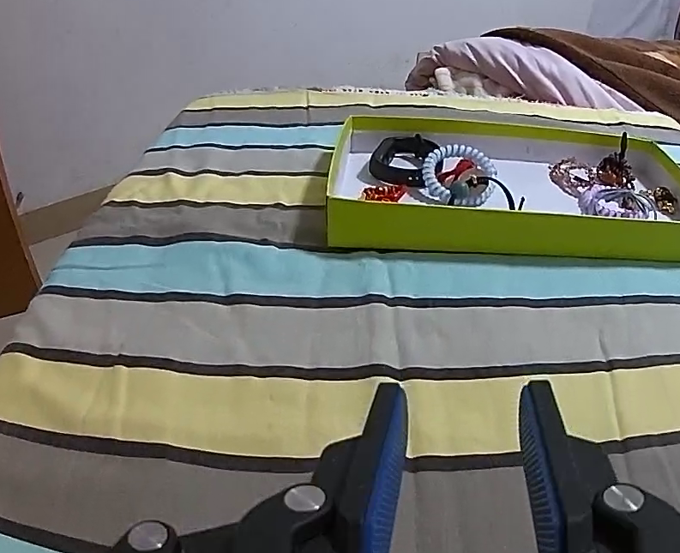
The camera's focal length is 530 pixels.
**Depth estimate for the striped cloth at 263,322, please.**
The depth of the striped cloth at 263,322 is 27.6 cm.

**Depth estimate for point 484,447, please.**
The depth of point 484,447 is 20.9 cm.

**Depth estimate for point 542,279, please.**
The depth of point 542,279 is 29.8 cm.

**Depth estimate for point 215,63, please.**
The depth of point 215,63 is 127.4 cm.

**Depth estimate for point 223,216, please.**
The depth of point 223,216 is 35.6 cm.

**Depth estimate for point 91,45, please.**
The depth of point 91,45 is 110.7 cm.

